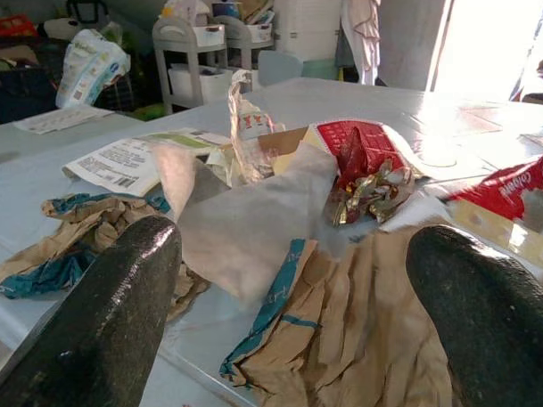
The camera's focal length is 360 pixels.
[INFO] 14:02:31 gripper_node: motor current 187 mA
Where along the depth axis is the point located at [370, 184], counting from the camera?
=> 27.0 centimetres
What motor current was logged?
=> The logged motor current was 187 mA.
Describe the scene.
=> A pale table is covered with crumpled brown paper, plastic and other scrap packaging. Two dark gripper fingers reach in from the bottom of the view. Behind the table are a light-coloured cart with shelves, a white bag and a bright opening on the right.
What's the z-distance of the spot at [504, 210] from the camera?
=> 25.5 centimetres
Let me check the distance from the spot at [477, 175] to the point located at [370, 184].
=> 18.4 centimetres
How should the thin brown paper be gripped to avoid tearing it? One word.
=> Gently
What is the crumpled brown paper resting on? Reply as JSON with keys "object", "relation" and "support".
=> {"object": "crumpled brown paper", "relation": "on", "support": "table"}
